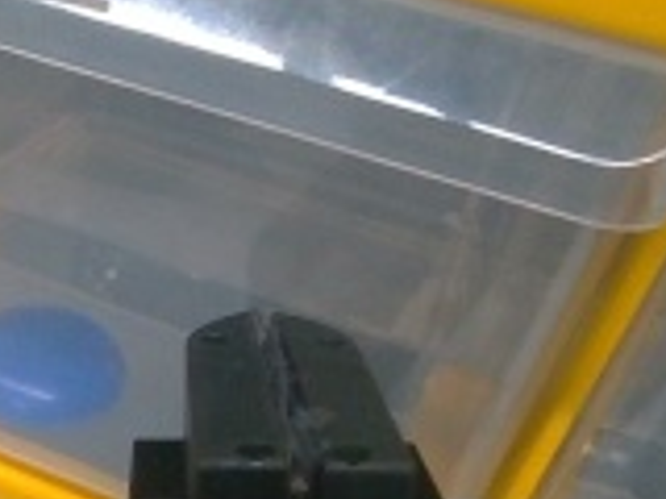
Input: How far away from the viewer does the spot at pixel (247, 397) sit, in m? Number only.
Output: 0.091
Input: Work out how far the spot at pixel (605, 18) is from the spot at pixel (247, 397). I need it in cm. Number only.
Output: 4.7
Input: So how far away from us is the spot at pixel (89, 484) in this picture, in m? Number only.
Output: 0.129
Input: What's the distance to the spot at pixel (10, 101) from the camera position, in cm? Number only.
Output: 11.0
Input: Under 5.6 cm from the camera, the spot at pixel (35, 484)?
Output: no
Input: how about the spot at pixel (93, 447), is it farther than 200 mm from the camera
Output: no
